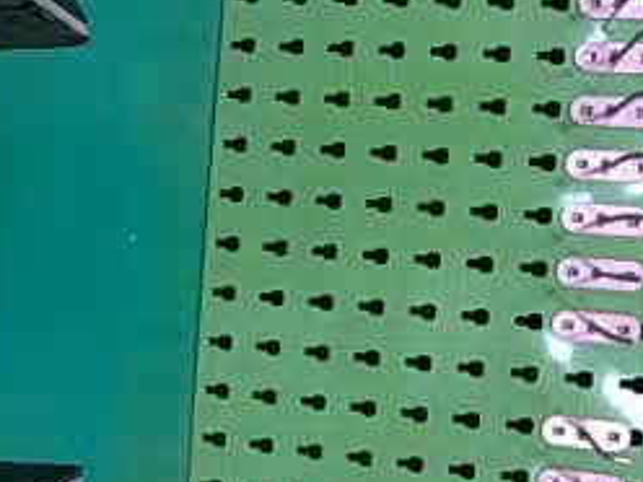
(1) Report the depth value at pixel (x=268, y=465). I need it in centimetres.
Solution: Maybe 68.7 centimetres.
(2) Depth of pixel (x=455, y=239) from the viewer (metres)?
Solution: 0.645 metres or so.
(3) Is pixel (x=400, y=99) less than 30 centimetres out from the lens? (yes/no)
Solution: no
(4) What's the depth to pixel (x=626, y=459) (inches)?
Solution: 22.8 inches from the camera.
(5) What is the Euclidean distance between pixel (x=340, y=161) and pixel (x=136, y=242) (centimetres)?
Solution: 25.5 centimetres
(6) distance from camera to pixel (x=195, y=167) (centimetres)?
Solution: 66.3 centimetres.
